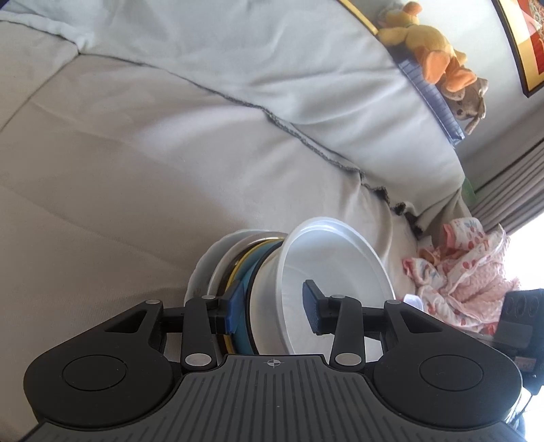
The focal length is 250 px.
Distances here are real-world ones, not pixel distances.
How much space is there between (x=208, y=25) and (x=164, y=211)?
1.137 feet

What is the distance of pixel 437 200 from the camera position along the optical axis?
2.453ft

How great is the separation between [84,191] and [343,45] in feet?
1.603

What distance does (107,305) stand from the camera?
0.179 meters

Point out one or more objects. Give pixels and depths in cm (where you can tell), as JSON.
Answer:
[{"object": "grey sofa seat", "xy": [102, 177], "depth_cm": 22.1}, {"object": "steel bowl", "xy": [226, 260]}, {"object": "white floral plate", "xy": [204, 269]}, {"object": "white plastic bowl", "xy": [336, 265], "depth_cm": 19.4}, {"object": "blue plate", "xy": [250, 272]}, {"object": "light throw", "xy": [255, 51], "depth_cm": 38.9}]

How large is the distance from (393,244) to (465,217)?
0.381m

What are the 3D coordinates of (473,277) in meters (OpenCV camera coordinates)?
(0.578, 0.153, 0.550)

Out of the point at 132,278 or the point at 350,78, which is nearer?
the point at 132,278

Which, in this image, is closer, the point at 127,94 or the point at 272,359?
the point at 272,359

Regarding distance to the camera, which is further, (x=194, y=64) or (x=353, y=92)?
(x=353, y=92)

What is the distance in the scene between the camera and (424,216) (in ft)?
2.518

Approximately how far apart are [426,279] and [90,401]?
717 millimetres

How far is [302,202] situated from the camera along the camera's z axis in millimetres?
411

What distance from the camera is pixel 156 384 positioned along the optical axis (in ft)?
0.158

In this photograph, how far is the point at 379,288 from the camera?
186 mm

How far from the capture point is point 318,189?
0.460m

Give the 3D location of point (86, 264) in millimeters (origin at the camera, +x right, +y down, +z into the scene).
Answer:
(-166, 36, 181)

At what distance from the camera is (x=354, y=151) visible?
58.8cm
